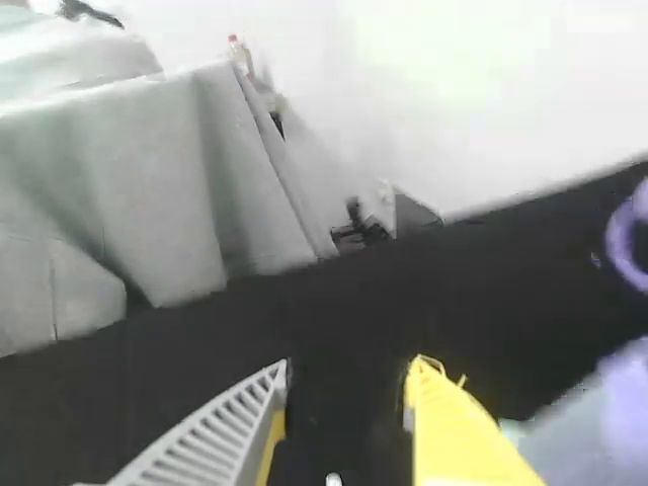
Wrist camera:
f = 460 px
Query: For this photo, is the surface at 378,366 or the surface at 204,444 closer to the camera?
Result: the surface at 204,444
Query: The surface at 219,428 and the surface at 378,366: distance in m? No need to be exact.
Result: around 0.30 metres
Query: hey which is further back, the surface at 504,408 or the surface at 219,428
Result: the surface at 504,408
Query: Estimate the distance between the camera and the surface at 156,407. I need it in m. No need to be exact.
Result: around 0.38 metres
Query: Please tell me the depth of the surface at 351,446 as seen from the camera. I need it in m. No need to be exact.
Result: around 0.33 metres
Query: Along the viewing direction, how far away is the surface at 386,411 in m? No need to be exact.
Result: around 0.35 metres
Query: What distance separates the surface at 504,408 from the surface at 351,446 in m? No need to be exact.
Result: around 0.12 metres
